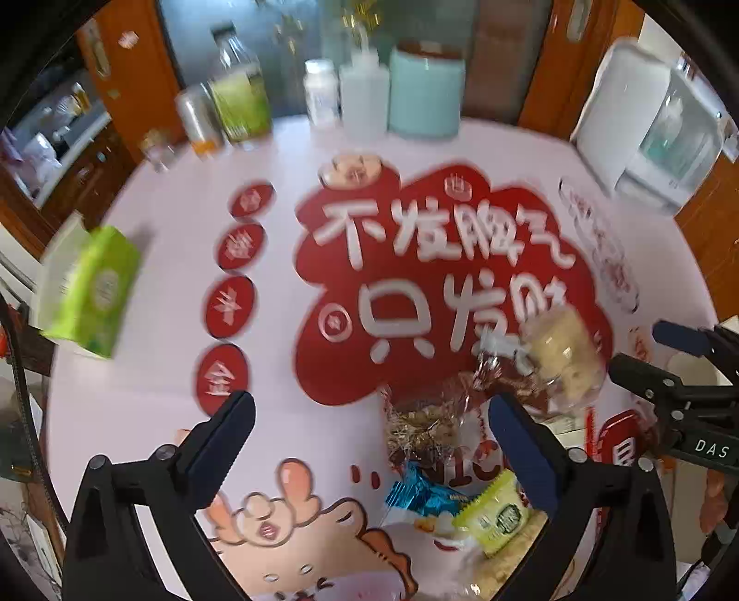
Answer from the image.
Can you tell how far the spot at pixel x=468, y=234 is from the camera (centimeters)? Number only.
26.3
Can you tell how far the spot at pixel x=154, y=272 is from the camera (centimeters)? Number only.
24.6
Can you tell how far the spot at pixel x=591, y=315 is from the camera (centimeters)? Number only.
22.7
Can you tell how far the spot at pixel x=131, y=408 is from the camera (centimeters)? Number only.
18.6
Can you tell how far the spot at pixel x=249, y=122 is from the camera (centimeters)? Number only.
30.0
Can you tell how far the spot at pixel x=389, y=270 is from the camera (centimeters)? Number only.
24.4
